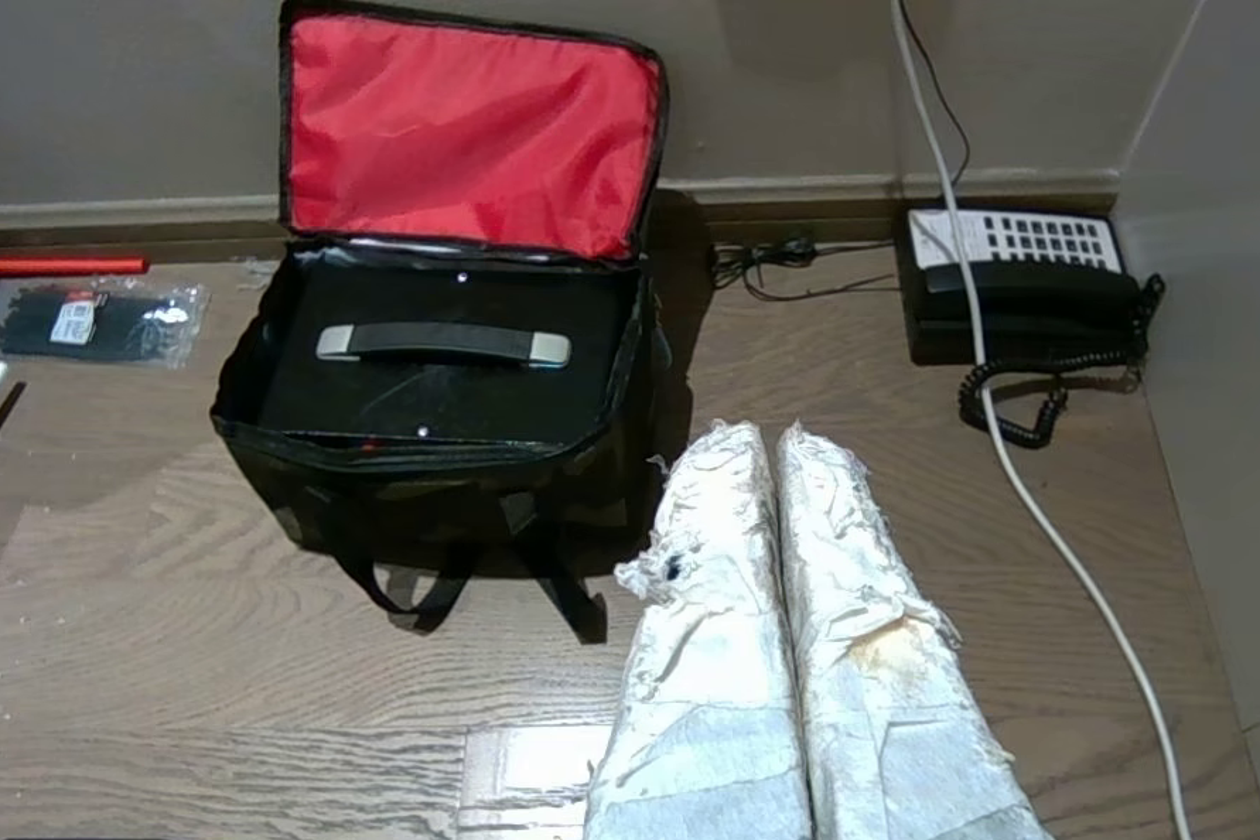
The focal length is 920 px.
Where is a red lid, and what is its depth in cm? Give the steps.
Pixel: (470, 125)
Edges: (285, 114), (660, 148)
Size in pixels = √((660 - 285)² + (148 - 114)²) = 377 px
Actual size ≈ 31.1 cm
Depth = focal length · actual size / size in pixels = 920 · 31.1 / 377 = 75.9 cm
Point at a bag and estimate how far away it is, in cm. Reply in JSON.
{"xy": [433, 412], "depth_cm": 68.1}
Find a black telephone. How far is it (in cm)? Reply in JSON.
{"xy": [1066, 308], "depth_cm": 82.2}
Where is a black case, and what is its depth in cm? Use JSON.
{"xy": [407, 499], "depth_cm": 67.4}
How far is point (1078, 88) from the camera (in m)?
0.80
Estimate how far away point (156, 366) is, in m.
0.90
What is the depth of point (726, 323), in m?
0.90
